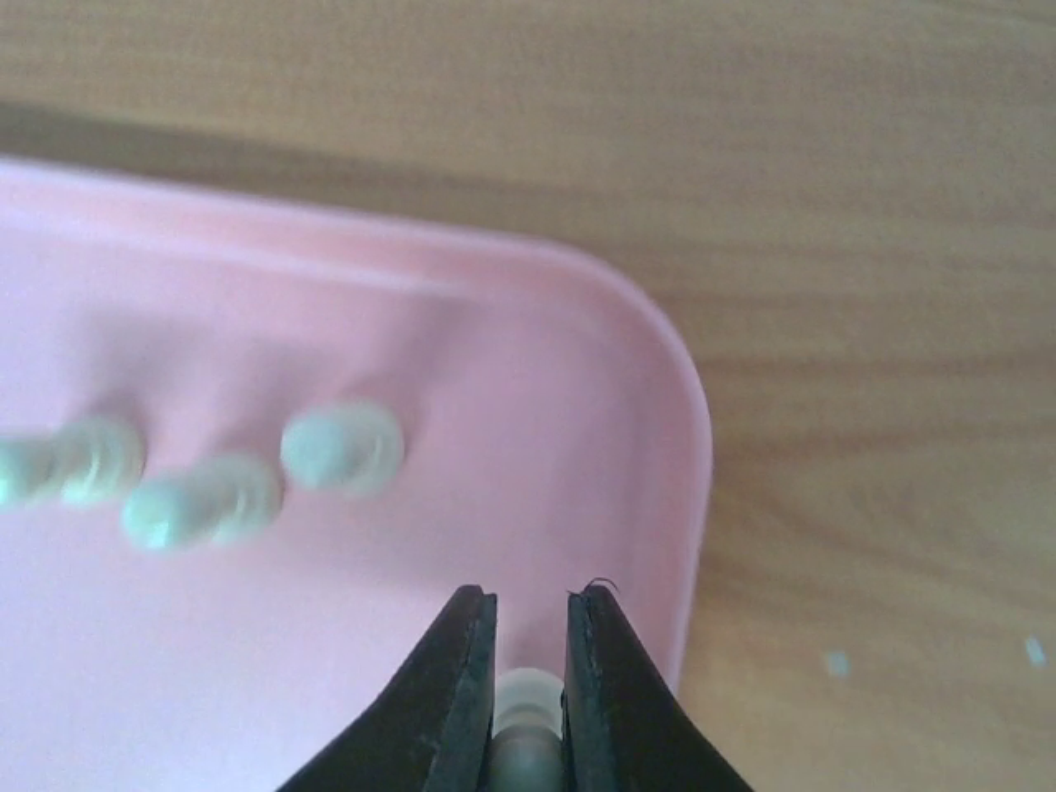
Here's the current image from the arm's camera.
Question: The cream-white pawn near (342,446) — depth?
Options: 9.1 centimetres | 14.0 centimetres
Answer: 9.1 centimetres

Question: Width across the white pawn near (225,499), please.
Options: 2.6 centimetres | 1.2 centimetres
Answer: 1.2 centimetres

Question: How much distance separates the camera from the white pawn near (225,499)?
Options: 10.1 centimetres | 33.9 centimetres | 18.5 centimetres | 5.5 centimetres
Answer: 10.1 centimetres

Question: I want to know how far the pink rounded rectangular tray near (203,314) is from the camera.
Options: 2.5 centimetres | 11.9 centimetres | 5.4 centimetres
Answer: 11.9 centimetres

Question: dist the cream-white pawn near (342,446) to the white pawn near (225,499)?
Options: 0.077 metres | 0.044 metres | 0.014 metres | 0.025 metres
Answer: 0.025 metres

